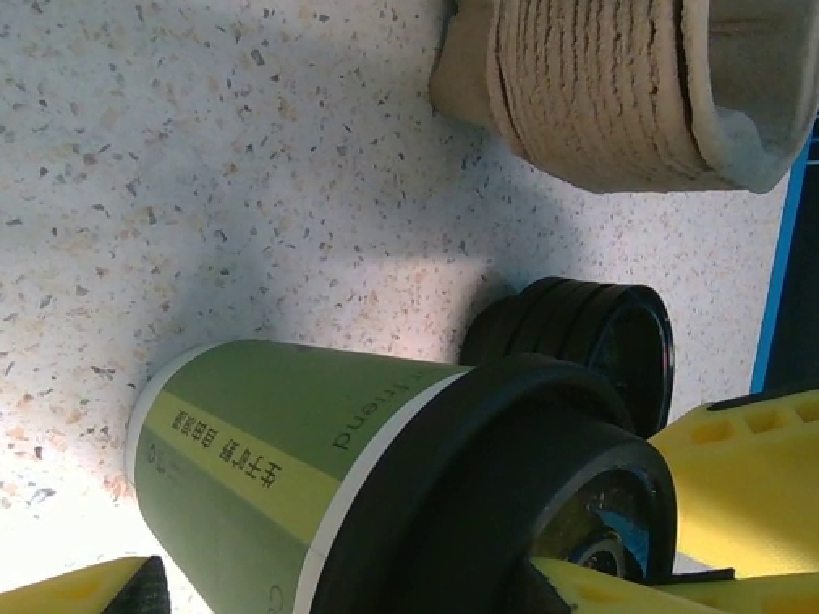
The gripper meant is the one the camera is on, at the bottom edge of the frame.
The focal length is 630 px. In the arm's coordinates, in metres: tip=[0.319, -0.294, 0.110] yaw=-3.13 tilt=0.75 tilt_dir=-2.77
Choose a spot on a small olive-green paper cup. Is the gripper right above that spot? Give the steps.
Small olive-green paper cup: pixel (259, 473)
Where the gripper would land: (332, 590)
Error right in the image ≈ 0.007 m (measured in the arm's xy plane; from this camera angle, the point appears left of the landing spot)
Error up in the image ≈ 0.007 m
Image right, in the arm's axes = (cos(yaw), sin(yaw)) = (cos(-3.13), sin(-3.13)) = (-1.000, -0.012)
Image up, in the arm's axes = (-sin(yaw), cos(yaw)) = (0.012, -1.000)
Move = error right × image right + error up × image up = 0.007 × (-1.000, -0.012) + 0.007 × (0.012, -1.000) = (-0.007, -0.007) m
Target = tip + move = (0.319, -0.294) + (-0.007, -0.007) = (0.312, -0.301) m
Distance to move = √((-0.007)² + (-0.007)²) = 0.010 m
Lined up (within 0.02 m)? 0.010 < 0.02, so yes
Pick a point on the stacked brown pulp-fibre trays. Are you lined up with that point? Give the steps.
Stacked brown pulp-fibre trays: pixel (599, 68)
Where the gripper would land: (332, 590)
Error right in the image ≈ 0.109 m
Error up in the image ≈ 0.090 m
Image right, in the arm's axes = (cos(yaw), sin(yaw)) = (cos(-3.13), sin(-3.13)) = (-1.000, -0.012)
Image up, in the arm's axes = (-sin(yaw), cos(yaw)) = (0.012, -1.000)
Move = error right × image right + error up × image up = 0.109 × (-1.000, -0.012) + 0.090 × (0.012, -1.000) = (-0.108, -0.091) m
Target = tip + move = (0.319, -0.294) + (-0.108, -0.091) = (0.211, -0.385) m
Distance to move = √((-0.108)² + (-0.091)²) = 0.141 m
Lined up (within 0.02 m)? 0.141 ≥ 0.02, so no
